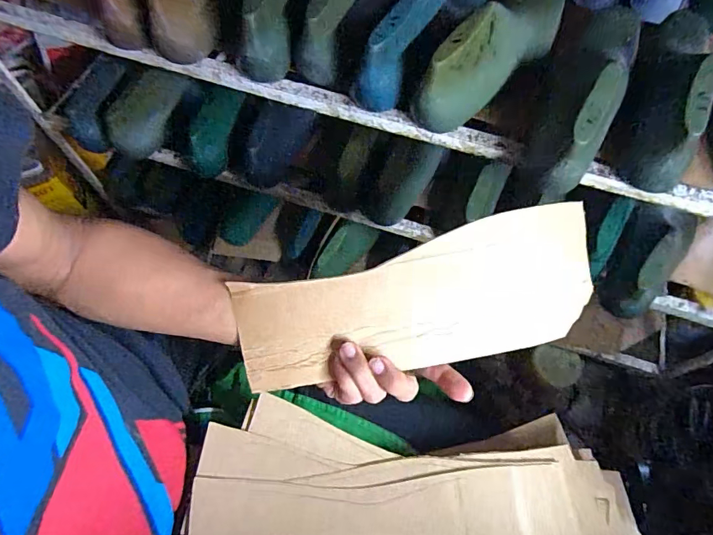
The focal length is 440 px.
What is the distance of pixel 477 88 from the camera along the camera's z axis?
471 millimetres

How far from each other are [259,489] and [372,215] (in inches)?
17.46

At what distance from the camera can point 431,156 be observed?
0.66 metres

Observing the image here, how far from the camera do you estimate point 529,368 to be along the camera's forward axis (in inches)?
34.39

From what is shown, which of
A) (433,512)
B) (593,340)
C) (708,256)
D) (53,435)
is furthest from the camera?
(593,340)

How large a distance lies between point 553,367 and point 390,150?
1.793 ft

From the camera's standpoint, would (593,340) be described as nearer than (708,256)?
No

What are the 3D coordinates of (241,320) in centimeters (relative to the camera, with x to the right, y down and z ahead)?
(-9.9, 4.6, 37.9)

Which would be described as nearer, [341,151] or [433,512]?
[433,512]

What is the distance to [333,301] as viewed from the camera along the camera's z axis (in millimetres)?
369

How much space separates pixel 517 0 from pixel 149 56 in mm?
477

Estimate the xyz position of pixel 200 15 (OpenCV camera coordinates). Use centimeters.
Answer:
(-18.4, -29.7, 51.8)

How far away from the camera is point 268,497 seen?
36.4 cm

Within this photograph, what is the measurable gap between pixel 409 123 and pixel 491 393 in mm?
607

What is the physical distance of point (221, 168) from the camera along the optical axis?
28.37 inches

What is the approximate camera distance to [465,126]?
1.631ft

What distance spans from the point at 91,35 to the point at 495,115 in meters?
0.50

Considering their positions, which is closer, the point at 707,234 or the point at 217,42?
the point at 217,42

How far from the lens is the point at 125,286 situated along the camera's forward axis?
1.228ft

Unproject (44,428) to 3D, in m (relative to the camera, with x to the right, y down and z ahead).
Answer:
(-0.182, 0.094, 0.257)

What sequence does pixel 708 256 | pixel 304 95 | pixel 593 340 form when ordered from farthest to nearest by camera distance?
pixel 593 340
pixel 708 256
pixel 304 95

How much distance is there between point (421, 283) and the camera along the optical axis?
0.37 meters

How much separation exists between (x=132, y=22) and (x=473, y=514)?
1.991 feet
